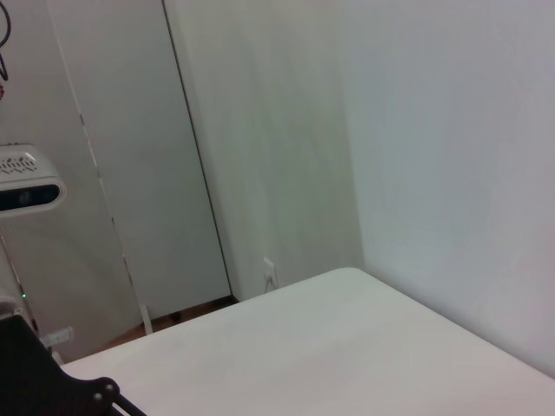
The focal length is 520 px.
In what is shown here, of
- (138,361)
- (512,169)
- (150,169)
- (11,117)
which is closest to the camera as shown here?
(512,169)

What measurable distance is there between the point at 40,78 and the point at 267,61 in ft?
3.477

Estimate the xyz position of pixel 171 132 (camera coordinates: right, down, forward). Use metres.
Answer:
(-0.463, -0.320, 2.173)

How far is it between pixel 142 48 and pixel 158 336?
1.616 m

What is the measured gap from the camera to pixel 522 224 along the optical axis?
0.494 m

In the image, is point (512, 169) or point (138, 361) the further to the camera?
point (138, 361)

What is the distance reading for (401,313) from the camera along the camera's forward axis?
65.8cm

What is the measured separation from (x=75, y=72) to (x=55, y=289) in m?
0.872

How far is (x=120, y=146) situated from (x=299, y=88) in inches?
45.24

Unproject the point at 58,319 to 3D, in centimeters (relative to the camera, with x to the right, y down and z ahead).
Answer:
(-92.8, 45.4, 218.8)

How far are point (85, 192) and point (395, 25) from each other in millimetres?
1784

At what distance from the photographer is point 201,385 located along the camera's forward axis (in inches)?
22.77

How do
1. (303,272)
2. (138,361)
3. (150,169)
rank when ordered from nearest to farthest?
(138,361) → (303,272) → (150,169)

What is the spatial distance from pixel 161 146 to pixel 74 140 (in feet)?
1.088

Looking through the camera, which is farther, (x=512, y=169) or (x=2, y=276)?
(x=2, y=276)

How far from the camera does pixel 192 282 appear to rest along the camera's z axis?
2364mm

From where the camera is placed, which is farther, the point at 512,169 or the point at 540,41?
the point at 512,169

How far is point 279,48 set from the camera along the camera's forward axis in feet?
4.046

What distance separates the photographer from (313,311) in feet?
2.281

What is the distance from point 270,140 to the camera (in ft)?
4.744

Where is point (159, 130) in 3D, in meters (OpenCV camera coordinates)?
(-0.505, -0.324, 2.155)

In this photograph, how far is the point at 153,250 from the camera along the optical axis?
2.269 meters

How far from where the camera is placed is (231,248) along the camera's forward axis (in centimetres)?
218.1
